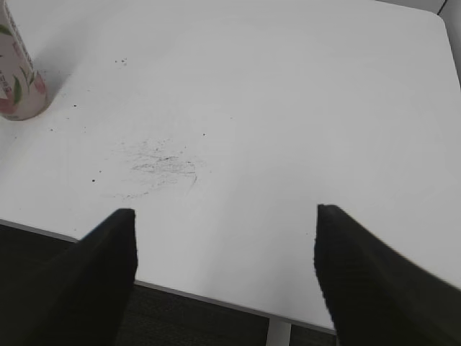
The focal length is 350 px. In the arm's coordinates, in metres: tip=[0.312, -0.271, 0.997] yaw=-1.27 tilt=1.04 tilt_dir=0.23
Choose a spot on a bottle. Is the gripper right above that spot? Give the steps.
Bottle: pixel (23, 89)
Going straight down, the gripper lands at: (191, 339)
Offset right in the picture ≈ -0.204 m
Offset up in the picture ≈ 0.252 m
Picture right, in the arm's axes = (cos(yaw), sin(yaw)) = (cos(-1.27), sin(-1.27)) = (0.296, -0.955)
Picture up, in the arm's axes = (-sin(yaw), cos(yaw)) = (0.955, 0.296)
Move = offset right * picture right + offset up * picture up = -0.204 * (0.296, -0.955) + 0.252 * (0.955, 0.296) = (0.180, 0.269) m
Goal = tip + move = (0.312, -0.271) + (0.180, 0.269) = (0.492, -0.002) m
Distance to move = sqrt(0.180^2 + 0.269^2) = 0.324 m
Lined up (within 0.02 m)? 0.324 >= 0.02, so no
